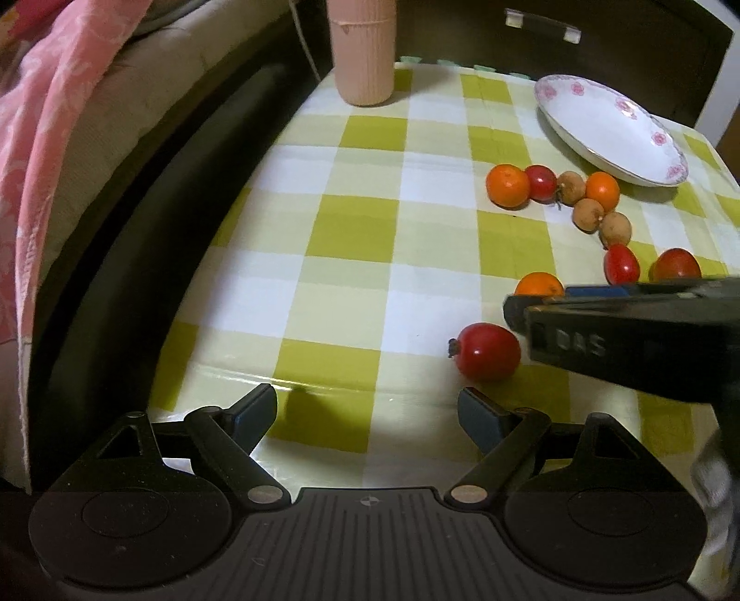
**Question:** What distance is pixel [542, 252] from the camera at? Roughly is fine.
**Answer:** approximately 21 centimetres

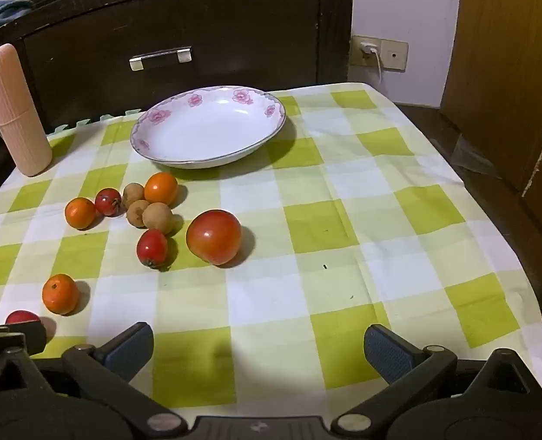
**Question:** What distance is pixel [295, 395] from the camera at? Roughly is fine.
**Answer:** approximately 18 centimetres

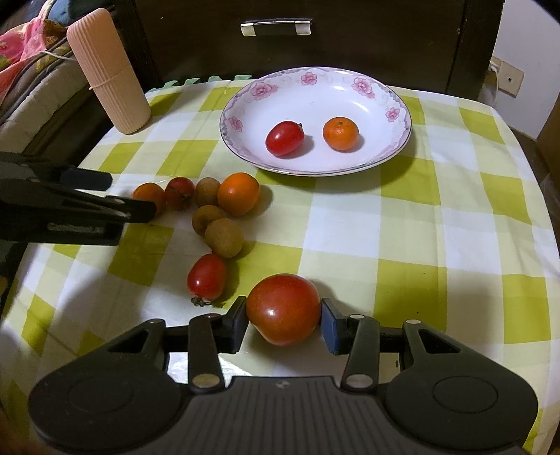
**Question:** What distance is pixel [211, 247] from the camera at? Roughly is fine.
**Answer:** approximately 18 centimetres

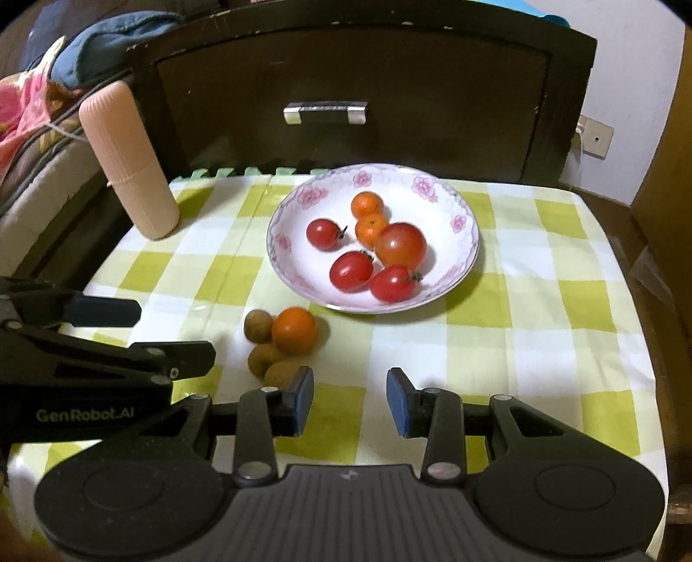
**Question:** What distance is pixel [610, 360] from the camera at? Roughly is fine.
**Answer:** approximately 20 centimetres

